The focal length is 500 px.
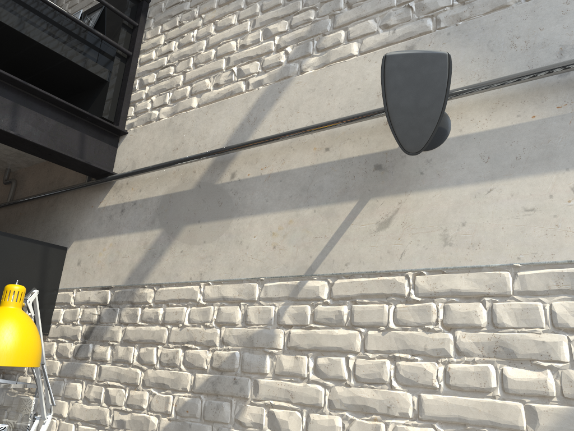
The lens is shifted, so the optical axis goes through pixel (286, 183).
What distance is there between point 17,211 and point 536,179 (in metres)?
2.76

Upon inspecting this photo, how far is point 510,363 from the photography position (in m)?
1.20

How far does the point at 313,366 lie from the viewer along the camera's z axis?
1504 mm

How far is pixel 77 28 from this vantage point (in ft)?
8.58

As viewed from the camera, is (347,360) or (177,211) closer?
(347,360)

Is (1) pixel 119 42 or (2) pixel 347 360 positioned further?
(1) pixel 119 42

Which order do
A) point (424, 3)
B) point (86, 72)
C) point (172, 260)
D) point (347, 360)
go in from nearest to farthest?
point (347, 360) → point (424, 3) → point (172, 260) → point (86, 72)

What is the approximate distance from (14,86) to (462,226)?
1875mm

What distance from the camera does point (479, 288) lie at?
1.29m

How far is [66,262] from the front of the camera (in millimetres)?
2431

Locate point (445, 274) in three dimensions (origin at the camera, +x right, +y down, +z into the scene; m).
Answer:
(0.43, 0.25, 1.36)

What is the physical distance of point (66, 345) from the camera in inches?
87.4

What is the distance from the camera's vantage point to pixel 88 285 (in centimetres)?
227

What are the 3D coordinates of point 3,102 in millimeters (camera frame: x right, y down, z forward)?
(-1179, -335, 2059)

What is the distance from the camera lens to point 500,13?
59.4 inches

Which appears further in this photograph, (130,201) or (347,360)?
(130,201)

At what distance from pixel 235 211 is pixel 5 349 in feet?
2.93

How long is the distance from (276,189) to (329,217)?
26cm

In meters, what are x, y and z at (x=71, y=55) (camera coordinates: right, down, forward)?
(-1.04, -0.62, 2.39)

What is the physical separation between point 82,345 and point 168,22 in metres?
1.64

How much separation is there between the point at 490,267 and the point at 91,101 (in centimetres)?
211

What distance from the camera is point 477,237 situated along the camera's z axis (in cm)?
133

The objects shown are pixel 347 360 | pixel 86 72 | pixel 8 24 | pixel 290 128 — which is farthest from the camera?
pixel 86 72
